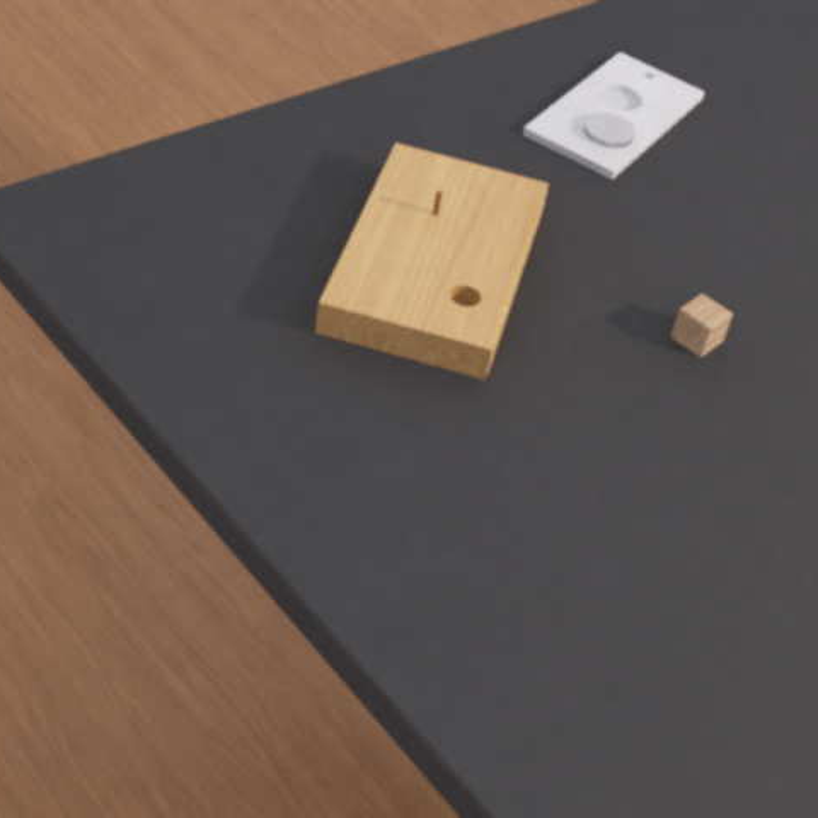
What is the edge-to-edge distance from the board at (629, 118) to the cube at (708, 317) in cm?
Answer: 18 centimetres
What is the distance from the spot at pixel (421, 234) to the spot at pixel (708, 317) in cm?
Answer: 22 centimetres
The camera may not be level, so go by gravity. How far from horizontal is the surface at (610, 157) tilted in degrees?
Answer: 1 deg
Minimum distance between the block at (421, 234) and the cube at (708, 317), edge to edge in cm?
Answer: 12 centimetres
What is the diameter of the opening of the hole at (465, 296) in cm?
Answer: 2 centimetres
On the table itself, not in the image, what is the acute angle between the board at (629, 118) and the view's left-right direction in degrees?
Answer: 55 deg
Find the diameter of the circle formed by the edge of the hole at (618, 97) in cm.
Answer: 4 centimetres
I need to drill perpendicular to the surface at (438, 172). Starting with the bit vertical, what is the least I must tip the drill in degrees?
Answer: 0 deg
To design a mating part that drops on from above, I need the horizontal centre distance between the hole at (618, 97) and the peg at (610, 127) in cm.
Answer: 6 centimetres
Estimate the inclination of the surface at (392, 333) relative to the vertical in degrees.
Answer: 1 deg
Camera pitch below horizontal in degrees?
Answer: 44 deg
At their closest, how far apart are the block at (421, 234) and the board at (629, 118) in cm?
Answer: 8 centimetres
